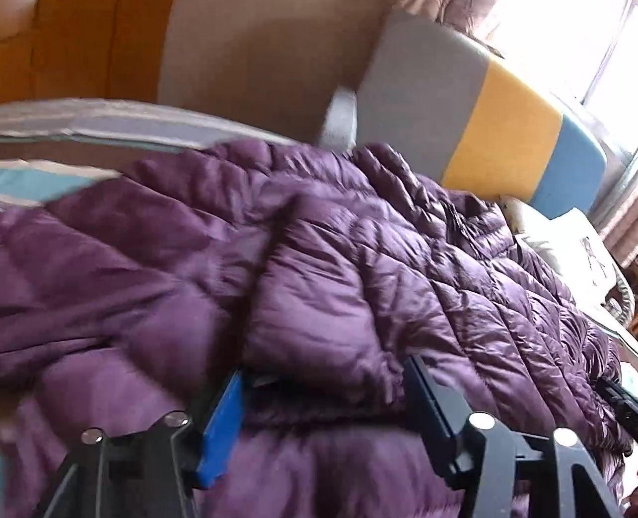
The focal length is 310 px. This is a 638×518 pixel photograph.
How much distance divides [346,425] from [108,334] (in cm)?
10.2

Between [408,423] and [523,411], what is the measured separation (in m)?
0.068

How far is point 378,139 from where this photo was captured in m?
0.904

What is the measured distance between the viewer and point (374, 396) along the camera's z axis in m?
0.111

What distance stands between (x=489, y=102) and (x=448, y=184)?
33.4 centimetres

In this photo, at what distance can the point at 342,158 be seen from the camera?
0.245m

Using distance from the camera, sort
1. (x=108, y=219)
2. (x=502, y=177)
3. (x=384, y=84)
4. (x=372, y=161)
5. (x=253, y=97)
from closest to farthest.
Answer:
(x=108, y=219), (x=372, y=161), (x=384, y=84), (x=502, y=177), (x=253, y=97)

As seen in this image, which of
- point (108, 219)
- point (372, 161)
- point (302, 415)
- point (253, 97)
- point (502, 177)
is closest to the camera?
point (302, 415)

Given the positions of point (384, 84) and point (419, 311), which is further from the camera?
point (384, 84)

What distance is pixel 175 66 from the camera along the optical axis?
1.109 metres

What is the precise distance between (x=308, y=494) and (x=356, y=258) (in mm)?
115

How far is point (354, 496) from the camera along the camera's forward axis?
0.085 m

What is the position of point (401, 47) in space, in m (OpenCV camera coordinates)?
(0.247, -0.662, 0.758)

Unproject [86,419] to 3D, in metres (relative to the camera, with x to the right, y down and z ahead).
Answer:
(-0.081, 0.052, 0.071)

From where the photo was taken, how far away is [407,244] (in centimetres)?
18.3

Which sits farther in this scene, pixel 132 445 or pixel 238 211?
pixel 238 211

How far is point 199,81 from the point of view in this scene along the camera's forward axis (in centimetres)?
115.3

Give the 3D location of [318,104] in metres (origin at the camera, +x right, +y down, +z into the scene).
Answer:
(-0.007, -0.650, 1.172)

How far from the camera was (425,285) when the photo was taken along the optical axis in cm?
16.1

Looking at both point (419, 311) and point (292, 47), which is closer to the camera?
point (419, 311)

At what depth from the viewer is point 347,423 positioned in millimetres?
108

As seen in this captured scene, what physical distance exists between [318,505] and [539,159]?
121.3 centimetres

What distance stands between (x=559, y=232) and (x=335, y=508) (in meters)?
0.907
